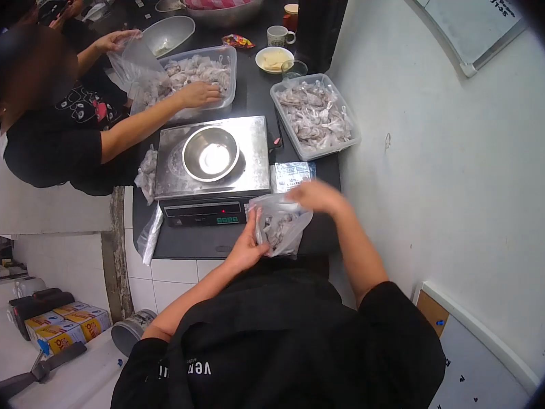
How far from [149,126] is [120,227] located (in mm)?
1379

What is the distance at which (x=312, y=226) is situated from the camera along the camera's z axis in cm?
84.4

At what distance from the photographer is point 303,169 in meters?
0.649

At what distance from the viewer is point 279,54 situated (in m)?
0.671

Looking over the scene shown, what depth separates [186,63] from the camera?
0.597 m

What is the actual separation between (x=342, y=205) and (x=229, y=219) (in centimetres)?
35.5

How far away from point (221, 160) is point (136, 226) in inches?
16.91

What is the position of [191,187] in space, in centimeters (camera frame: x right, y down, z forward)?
(-22.4, -4.7, 54.8)

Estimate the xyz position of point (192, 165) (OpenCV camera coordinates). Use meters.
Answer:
(-0.209, -0.105, 0.519)

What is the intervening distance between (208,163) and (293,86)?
1.164 feet

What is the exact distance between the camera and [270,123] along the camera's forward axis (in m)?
0.687

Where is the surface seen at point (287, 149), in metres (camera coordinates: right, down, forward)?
(0.050, -0.182, 0.677)

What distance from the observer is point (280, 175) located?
65.4 centimetres

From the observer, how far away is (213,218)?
0.615 meters

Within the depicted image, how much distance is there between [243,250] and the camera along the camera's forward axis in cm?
41.6

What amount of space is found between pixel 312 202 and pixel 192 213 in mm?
368

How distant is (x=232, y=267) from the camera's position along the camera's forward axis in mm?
403
